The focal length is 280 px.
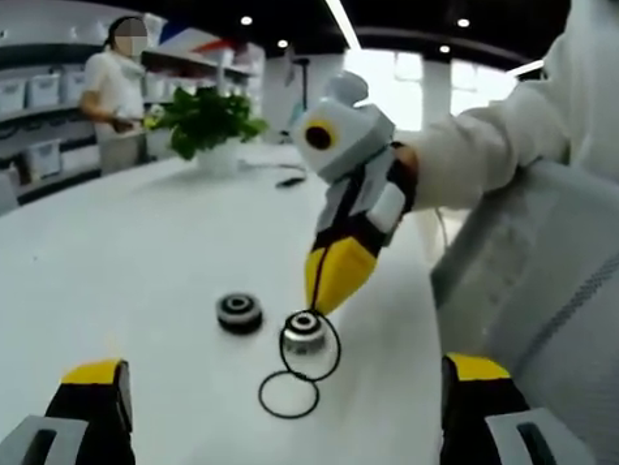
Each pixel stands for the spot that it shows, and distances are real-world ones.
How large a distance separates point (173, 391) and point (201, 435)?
0.146ft

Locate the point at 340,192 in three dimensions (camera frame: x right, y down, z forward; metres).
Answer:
(0.027, -0.035, 0.236)

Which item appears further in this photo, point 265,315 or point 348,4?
point 348,4

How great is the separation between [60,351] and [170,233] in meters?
0.28

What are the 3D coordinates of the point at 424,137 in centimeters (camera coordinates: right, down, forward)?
(11.6, -9.4, 24.8)

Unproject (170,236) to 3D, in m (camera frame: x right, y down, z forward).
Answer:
(-0.229, 0.006, 0.416)

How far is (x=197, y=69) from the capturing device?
2863 mm

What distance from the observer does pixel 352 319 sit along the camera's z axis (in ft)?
0.85

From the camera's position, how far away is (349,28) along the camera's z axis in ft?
11.11

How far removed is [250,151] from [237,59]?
3.25 metres

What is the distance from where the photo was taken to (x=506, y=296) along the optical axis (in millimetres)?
244

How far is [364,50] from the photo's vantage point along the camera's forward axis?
433.6cm

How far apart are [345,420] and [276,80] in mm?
5223

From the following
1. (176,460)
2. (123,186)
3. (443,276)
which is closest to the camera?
(176,460)

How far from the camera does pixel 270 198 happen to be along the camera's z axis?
0.63 metres

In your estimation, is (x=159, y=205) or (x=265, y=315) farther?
(x=159, y=205)

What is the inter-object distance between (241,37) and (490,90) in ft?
15.02

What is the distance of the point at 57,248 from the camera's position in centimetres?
33.9

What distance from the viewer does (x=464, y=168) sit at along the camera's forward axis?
24.4 cm

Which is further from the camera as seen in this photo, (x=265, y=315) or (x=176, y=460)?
(x=265, y=315)

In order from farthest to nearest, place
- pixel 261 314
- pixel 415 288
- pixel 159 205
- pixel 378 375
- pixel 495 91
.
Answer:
pixel 495 91
pixel 159 205
pixel 415 288
pixel 261 314
pixel 378 375

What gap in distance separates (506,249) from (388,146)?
188 millimetres

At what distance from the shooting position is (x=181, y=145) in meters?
0.77
